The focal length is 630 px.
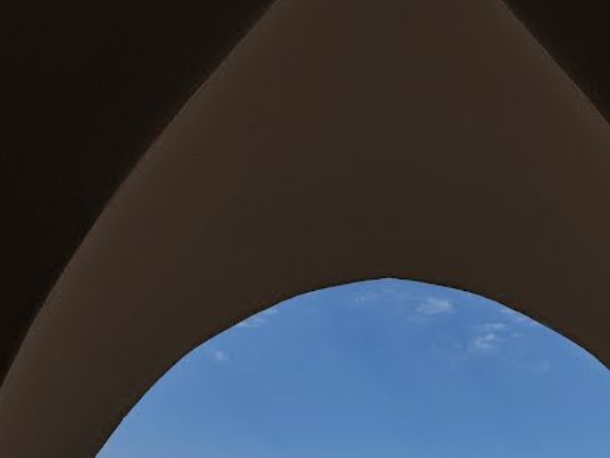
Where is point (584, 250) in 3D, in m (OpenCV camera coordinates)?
(1.43, 0.11, 3.03)

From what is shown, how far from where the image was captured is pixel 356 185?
11.1 feet

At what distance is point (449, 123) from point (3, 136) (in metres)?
1.80

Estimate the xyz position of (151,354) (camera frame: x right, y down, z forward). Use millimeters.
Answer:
(-843, 719, 3599)

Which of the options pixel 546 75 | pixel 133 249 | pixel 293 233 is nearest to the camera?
pixel 546 75

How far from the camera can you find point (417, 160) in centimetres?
318

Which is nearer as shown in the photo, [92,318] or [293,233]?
[92,318]

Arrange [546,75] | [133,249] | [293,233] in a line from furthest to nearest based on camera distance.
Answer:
[293,233]
[133,249]
[546,75]

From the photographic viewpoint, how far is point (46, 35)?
236 cm

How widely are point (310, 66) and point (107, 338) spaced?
5.28 feet

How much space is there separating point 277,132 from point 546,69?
3.95ft

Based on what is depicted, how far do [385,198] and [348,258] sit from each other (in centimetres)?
62

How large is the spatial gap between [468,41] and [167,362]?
8.20 feet

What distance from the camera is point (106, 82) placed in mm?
2414

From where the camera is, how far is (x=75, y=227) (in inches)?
101

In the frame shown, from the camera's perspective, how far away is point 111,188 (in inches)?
99.8

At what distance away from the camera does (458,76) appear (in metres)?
2.66

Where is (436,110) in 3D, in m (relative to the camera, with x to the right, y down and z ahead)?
(0.61, -0.53, 2.86)

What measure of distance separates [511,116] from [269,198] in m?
1.29

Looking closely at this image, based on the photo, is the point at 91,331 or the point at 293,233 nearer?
the point at 91,331

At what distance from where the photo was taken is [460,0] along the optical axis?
2.34 metres

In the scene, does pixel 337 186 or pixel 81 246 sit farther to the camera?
pixel 337 186

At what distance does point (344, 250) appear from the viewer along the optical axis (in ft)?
12.7
